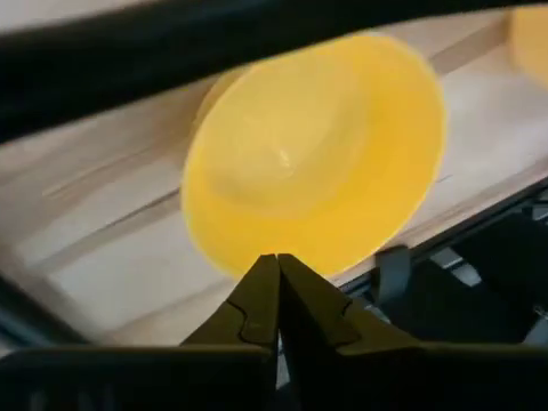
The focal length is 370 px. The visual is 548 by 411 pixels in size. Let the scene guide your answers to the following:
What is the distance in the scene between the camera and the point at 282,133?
19.3 centimetres

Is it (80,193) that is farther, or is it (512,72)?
(512,72)

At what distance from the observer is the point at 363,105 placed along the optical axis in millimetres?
191

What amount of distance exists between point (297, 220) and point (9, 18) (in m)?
0.15

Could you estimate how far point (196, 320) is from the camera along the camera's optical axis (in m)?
0.26

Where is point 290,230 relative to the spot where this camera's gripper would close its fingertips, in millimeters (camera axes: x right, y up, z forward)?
(7, 7, 92)

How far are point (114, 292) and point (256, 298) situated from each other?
0.569ft

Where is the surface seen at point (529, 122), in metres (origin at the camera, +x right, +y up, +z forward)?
(0.177, 0.058, 0.270)

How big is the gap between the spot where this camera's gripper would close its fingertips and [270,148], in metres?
0.10

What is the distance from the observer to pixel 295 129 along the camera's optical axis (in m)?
0.19

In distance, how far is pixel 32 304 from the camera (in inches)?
7.73

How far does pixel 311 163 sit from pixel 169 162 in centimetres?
7.6

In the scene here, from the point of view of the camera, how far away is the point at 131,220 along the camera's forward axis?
0.19 meters

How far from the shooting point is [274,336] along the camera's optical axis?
0.06 meters

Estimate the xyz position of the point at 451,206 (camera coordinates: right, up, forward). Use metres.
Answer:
(0.134, 0.000, 0.291)

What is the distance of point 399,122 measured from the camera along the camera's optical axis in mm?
176

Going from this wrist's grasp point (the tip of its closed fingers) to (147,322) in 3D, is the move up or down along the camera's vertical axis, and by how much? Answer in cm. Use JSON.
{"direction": "down", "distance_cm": 5.9}

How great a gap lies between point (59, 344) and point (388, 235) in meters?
0.20

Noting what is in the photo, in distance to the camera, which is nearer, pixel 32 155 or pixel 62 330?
pixel 32 155

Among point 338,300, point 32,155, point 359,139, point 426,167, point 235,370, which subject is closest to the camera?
point 235,370

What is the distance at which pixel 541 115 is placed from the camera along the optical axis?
0.886 ft

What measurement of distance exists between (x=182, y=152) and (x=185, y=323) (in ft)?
0.44

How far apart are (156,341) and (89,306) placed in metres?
0.06

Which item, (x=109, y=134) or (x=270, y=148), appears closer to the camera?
(x=109, y=134)

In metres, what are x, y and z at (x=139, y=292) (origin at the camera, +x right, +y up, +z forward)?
(-0.084, -0.055, 0.225)

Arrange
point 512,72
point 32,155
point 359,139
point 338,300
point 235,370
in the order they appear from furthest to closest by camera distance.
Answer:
point 512,72
point 359,139
point 32,155
point 338,300
point 235,370

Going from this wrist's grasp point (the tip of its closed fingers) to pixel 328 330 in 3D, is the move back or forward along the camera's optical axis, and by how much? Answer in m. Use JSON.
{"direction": "back", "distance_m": 0.045}
